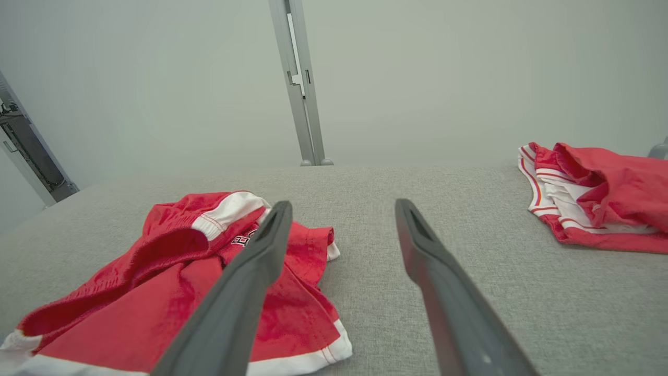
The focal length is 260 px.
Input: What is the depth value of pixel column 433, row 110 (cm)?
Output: 69
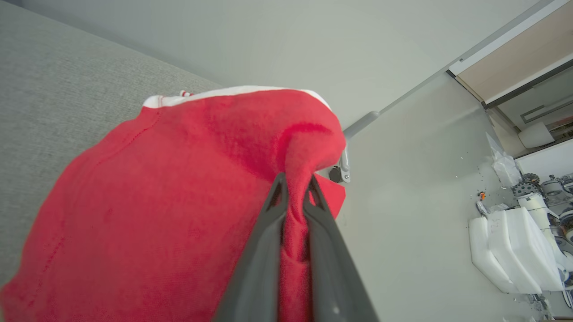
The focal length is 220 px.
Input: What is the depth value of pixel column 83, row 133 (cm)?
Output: 17
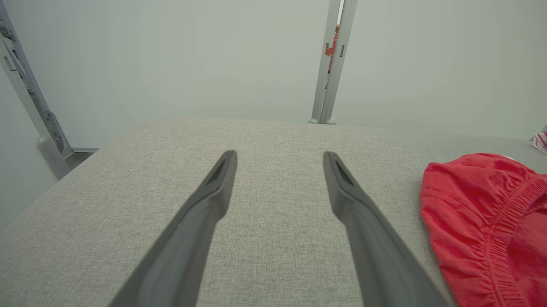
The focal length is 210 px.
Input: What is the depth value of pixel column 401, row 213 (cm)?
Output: 24
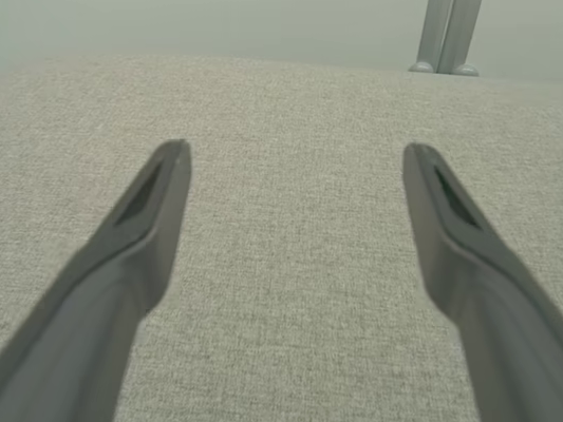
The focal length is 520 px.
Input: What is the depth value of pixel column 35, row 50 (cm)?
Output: 76
